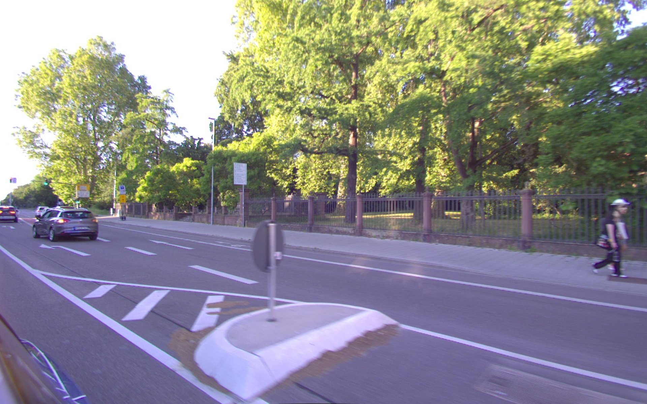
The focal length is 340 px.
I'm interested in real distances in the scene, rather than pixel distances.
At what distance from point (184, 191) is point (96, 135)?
32.2 meters

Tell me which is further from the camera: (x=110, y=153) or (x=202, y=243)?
(x=110, y=153)

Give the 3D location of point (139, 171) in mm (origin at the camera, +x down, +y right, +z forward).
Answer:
(-3837, -23842, 44707)

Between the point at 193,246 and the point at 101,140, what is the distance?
51.8m

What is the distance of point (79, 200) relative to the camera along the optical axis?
5884cm

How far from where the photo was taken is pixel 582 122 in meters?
9.66

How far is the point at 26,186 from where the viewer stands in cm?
5150

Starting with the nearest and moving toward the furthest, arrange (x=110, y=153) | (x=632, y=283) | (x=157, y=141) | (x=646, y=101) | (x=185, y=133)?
1. (x=632, y=283)
2. (x=646, y=101)
3. (x=157, y=141)
4. (x=185, y=133)
5. (x=110, y=153)

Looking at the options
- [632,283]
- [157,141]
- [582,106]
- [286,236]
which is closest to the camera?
[632,283]

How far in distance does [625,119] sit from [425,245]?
6.87 metres

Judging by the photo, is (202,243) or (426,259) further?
(202,243)

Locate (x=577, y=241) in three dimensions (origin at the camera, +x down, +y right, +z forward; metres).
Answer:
(1.21, 7.95, 10.33)

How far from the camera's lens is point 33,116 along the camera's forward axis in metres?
53.6

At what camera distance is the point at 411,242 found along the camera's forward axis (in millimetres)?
13841

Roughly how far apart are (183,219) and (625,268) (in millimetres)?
34318

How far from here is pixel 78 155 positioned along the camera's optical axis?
51.8 meters

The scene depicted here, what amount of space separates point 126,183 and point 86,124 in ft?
47.1

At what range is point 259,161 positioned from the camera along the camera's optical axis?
25.5m

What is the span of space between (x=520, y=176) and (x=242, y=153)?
30101 mm

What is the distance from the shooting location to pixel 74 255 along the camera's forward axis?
34.4 feet

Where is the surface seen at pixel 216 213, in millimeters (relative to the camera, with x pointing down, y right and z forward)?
(1072, -8583, 28243)

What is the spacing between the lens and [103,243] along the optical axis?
14738 millimetres

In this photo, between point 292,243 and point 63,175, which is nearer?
point 292,243
